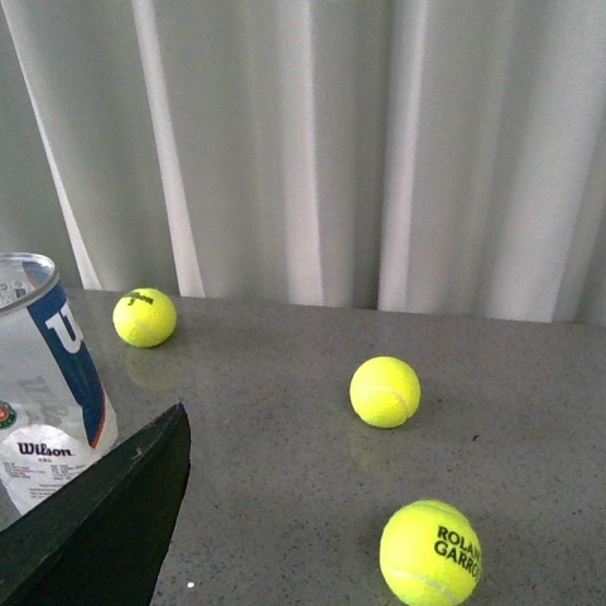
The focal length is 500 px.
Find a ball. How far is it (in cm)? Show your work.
Pixel: (429, 542)
Edge pixels: (380, 552), (480, 552)
Size in the image = 480 - 380 = 100 px
Real size ~ 6.5 cm
Depth = focal length * real size / size in the image = 500 * 6.5 / 100 = 32.5 cm
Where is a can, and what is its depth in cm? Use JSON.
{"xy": [30, 398], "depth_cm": 30.1}
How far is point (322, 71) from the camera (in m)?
0.534
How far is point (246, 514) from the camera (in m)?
0.406
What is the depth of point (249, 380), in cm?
55.7
